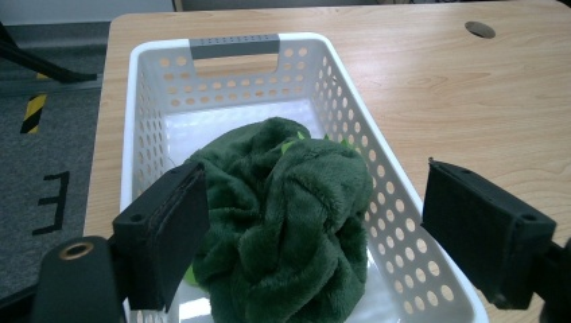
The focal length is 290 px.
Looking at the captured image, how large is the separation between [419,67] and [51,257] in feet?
1.390

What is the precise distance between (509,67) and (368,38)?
0.669ft

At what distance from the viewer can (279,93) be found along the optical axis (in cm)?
31.0

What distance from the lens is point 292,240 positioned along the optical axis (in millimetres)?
152

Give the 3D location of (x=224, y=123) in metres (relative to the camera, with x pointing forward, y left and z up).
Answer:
(0.295, 0.061, 0.038)

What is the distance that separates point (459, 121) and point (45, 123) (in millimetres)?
1232

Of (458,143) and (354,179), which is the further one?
(458,143)

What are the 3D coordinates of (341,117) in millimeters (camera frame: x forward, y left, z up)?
(255, -50, 38)

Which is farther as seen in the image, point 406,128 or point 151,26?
point 151,26

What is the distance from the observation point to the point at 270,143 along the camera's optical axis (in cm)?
22.4

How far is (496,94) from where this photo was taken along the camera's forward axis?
0.369 meters

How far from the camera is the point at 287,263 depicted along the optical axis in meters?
0.155

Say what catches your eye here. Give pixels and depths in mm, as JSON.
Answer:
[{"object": "green cloth", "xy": [283, 222], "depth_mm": 160}, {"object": "white basket", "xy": [234, 46], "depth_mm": 259}]

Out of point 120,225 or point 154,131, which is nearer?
point 120,225

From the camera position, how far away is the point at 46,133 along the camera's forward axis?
978 millimetres

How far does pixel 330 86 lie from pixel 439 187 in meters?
0.195

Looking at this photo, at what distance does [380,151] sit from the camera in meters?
0.206

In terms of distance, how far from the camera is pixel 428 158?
29.7cm
